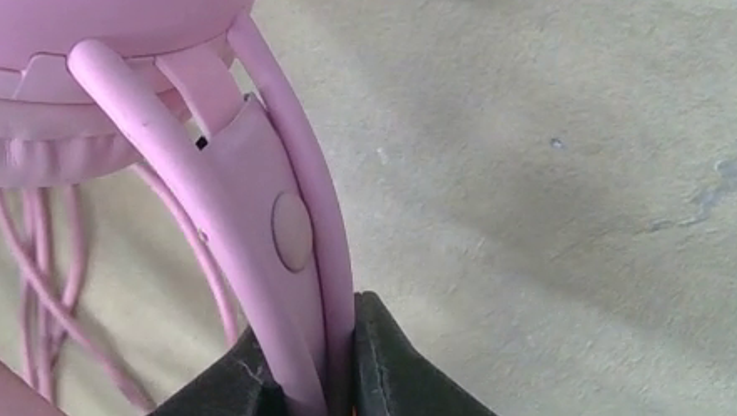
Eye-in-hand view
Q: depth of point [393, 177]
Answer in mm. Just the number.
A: 185
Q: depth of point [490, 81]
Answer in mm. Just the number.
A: 169
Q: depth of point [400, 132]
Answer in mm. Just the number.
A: 181
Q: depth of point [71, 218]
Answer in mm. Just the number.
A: 233
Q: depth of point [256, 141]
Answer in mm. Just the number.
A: 102
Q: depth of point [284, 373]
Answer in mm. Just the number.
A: 96
